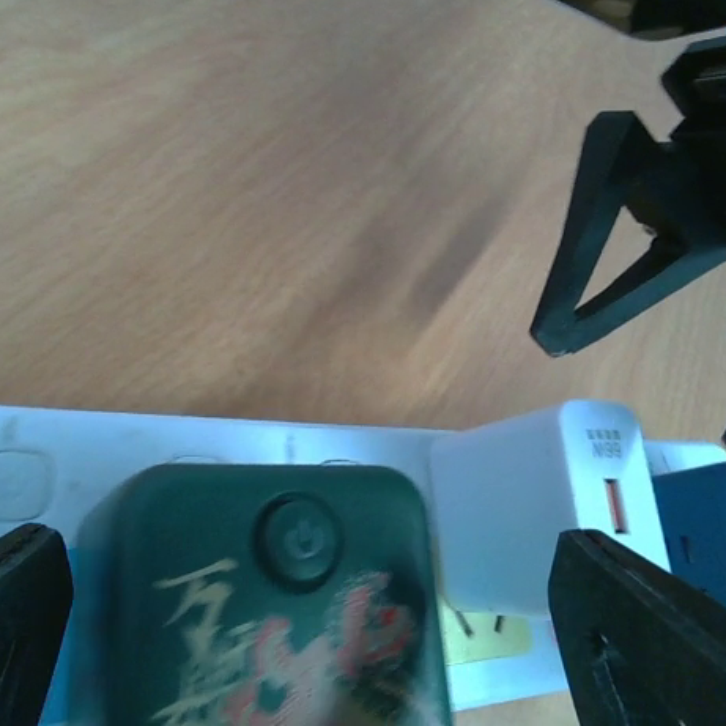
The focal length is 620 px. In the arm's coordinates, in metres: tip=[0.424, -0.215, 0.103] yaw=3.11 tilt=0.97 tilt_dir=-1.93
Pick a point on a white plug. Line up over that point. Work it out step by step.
White plug: pixel (520, 481)
Spot straight below the gripper: (309, 562)
Offset right in the picture ≈ 0.069 m
Offset up in the picture ≈ 0.025 m
Picture right, in the arm's axes = (cos(yaw), sin(yaw)) = (cos(3.11), sin(3.11)) = (-1.000, 0.032)
Picture up, in the arm's axes = (-sin(yaw), cos(yaw)) = (-0.032, -1.000)
Move = offset right · picture right + offset up · picture up = 0.069 · (-1.000, 0.032) + 0.025 · (-0.032, -1.000) = (-0.070, -0.023) m
New position = tip + move = (0.424, -0.215) + (-0.070, -0.023) = (0.354, -0.238) m
Distance to move = √((-0.070)² + (-0.023)²) = 0.074 m
Lined up already (within 0.02 m)? 0.074 ≥ 0.02, so no
